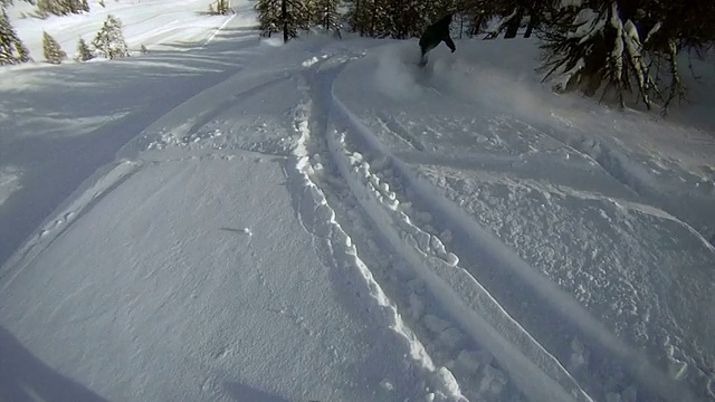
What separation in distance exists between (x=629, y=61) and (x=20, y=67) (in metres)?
17.0

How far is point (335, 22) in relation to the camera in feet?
91.0

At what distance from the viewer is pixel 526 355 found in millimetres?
3855

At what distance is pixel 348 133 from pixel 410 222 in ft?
9.49

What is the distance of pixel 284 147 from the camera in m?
7.32

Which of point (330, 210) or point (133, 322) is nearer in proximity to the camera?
point (133, 322)

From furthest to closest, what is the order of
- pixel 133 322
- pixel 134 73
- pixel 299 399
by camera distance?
pixel 134 73
pixel 133 322
pixel 299 399

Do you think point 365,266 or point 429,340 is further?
point 365,266

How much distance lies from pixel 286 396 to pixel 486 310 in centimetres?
221

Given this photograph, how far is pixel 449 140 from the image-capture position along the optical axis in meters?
6.98

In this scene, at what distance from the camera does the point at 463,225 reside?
5328mm

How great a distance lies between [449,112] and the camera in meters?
7.86

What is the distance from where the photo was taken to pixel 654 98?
812 centimetres

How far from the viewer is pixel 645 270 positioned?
4.57 meters

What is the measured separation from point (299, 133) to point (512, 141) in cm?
389

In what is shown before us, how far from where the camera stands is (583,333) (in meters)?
4.09

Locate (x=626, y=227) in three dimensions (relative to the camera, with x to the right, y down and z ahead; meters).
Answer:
(3.43, 0.34, 5.09)

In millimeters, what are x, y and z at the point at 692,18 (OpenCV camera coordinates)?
(5939, -3242, 7066)

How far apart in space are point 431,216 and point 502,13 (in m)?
9.97

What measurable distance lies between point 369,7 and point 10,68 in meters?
18.2

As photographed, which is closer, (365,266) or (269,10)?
(365,266)

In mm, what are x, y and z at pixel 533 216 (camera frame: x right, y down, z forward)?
(2346, 201, 5309)

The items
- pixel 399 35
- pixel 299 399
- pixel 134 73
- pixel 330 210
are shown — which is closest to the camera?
pixel 299 399
